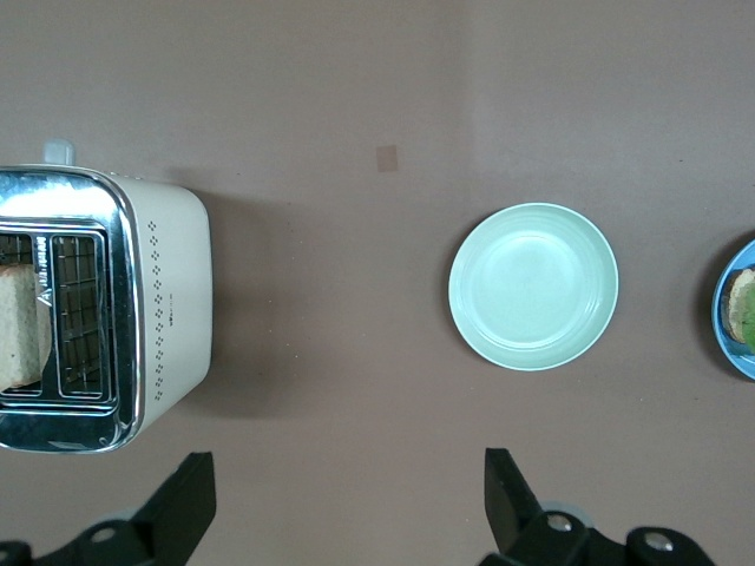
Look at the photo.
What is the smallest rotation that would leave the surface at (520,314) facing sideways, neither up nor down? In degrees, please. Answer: Approx. 88 deg
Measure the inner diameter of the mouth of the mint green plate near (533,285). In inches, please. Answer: Approx. 7.2 in
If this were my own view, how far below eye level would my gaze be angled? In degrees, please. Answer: Approx. 83 deg
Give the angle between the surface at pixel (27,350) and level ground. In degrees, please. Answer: Approx. 41 deg
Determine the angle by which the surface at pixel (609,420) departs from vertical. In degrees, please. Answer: Approx. 90 deg
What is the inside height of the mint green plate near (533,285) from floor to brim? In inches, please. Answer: Approx. 0.5 in
